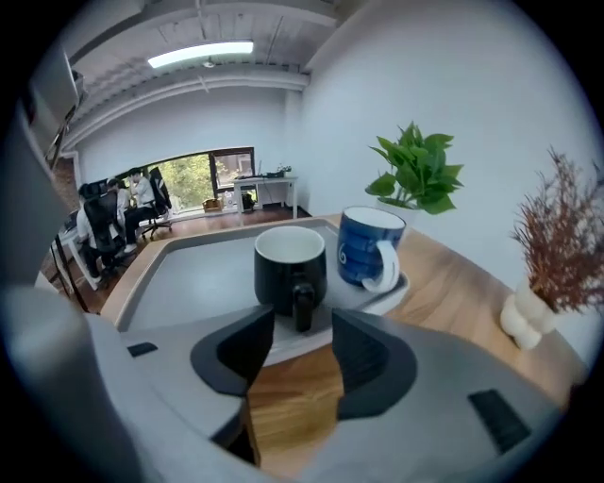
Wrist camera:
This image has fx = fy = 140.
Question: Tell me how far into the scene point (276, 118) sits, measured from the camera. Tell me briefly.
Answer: Maybe 2.249 m.

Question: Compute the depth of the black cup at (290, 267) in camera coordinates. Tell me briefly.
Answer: Approximately 0.129 m.

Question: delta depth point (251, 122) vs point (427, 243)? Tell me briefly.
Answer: Point (251, 122) is 1.886 m farther back.

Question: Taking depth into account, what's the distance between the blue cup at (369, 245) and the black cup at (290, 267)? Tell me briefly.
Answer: Straight line: 0.083 m.

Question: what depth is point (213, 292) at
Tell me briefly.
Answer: About 0.168 m.

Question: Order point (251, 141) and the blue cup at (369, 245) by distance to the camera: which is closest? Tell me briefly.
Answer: The closer one is the blue cup at (369, 245).

